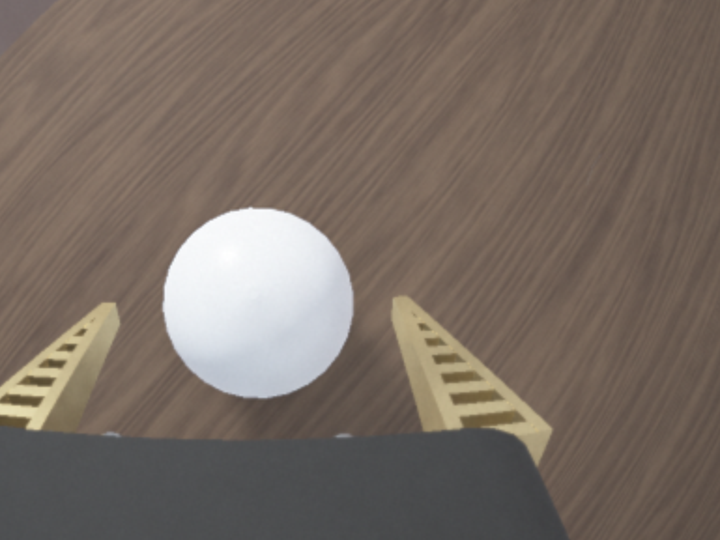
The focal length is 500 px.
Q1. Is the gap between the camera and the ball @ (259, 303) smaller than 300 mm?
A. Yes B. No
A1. A. Yes

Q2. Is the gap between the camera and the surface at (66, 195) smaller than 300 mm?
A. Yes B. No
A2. A. Yes

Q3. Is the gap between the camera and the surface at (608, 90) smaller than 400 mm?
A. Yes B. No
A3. A. Yes

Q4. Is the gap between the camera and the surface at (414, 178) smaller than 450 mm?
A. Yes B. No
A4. A. Yes

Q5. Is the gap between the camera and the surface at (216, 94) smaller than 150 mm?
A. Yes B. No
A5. B. No

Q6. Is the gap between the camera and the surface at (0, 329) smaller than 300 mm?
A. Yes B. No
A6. A. Yes

